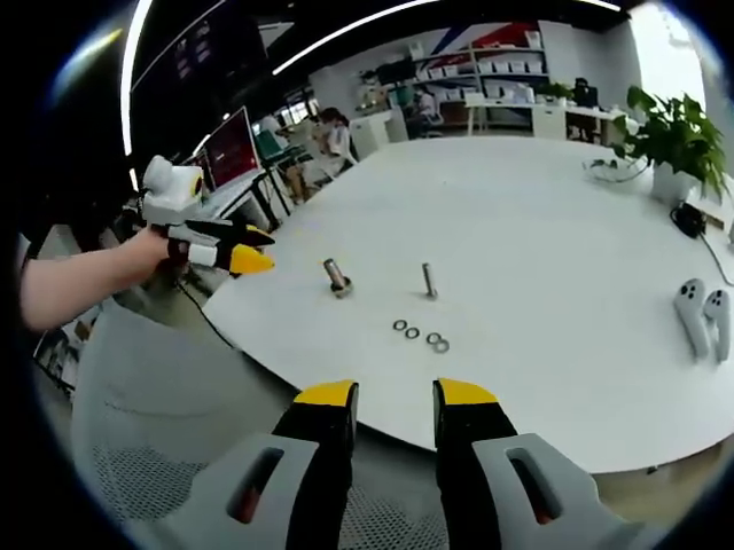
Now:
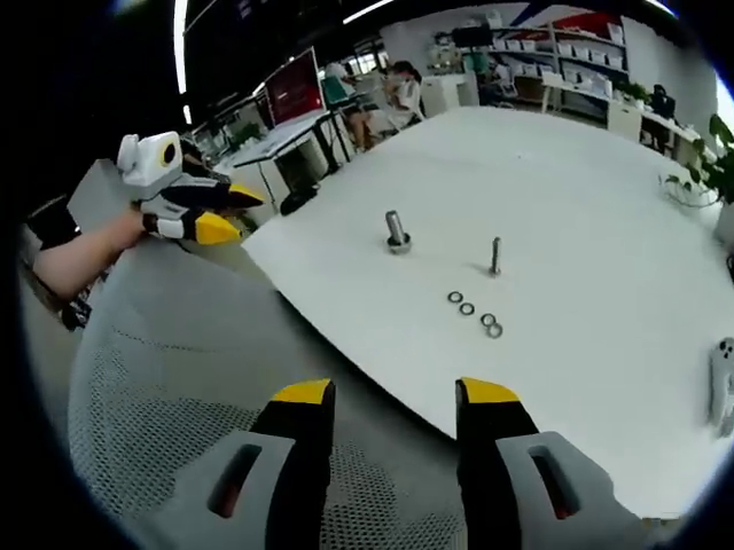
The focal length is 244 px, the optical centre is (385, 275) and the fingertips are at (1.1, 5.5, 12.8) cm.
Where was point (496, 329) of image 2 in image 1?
[443, 344]
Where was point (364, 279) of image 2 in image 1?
[314, 326]
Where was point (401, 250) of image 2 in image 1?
[344, 293]
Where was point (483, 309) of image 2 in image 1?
[427, 331]
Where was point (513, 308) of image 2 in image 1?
[455, 324]
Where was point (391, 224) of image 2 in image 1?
[330, 271]
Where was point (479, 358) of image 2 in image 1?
[432, 372]
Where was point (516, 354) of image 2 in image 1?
[467, 362]
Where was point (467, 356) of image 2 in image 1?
[420, 373]
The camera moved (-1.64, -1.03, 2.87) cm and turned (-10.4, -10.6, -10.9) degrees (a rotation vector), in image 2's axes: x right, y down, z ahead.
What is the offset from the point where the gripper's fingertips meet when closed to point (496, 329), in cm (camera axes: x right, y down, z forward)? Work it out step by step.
In image 1: (443, 344)
Lens distortion: too large to triangulate
Depth by eye ≈ 25.3 cm
Right of the camera ≈ 12.7 cm
Down from the camera ≈ 6.2 cm
Offset = (right, down, depth) − fingertips = (12.7, 6.2, 25.3) − (1.1, 5.5, 12.8) = (11.6, 0.7, 12.5) cm
Would closing now pinch that exact spot? no
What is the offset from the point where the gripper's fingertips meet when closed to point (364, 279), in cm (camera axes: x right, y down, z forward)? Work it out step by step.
In image 1: (314, 326)
Lens distortion: small
With the camera's turn undone = (314, 326) rotated by (10.4, 10.6, 10.9) degrees = (358, 271)
Disparity in y = 271 − 279 = -8 px, too small to triangulate
Depth by eye ≈ 36.3 cm
Right of the camera ≈ -3.3 cm
Down from the camera ≈ 0.6 cm
Offset = (right, down, depth) − fingertips = (-3.3, 0.6, 36.3) − (1.1, 5.5, 12.8) = (-4.4, -4.9, 23.5) cm
Would closing now pinch that exact spot? no
